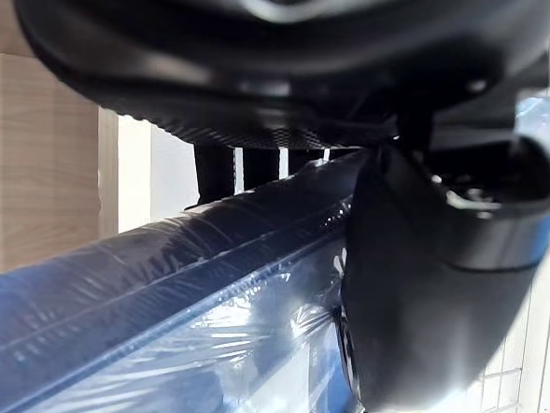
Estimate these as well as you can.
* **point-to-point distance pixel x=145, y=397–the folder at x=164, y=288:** 2.1 cm
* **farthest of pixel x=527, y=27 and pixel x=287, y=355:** pixel x=287, y=355
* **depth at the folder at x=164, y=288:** 6.2 cm
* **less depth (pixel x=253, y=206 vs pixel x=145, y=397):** pixel x=145, y=397
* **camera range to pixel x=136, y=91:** 5.0 cm
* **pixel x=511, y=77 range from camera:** 4.3 cm
